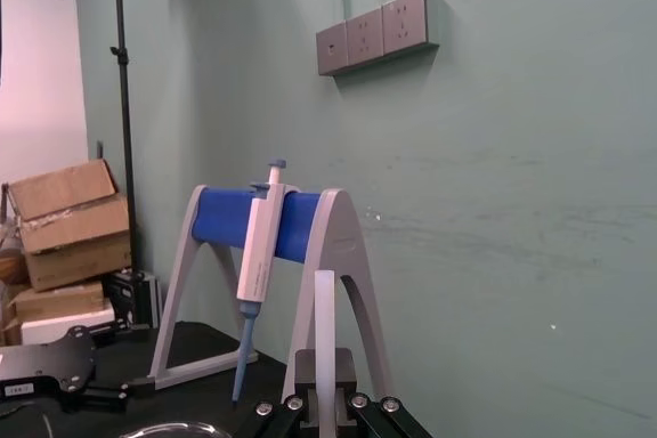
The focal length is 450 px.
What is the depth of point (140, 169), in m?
1.81
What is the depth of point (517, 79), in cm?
63.7
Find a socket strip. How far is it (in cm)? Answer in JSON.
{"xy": [399, 27], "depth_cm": 74.1}
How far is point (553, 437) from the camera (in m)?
0.63
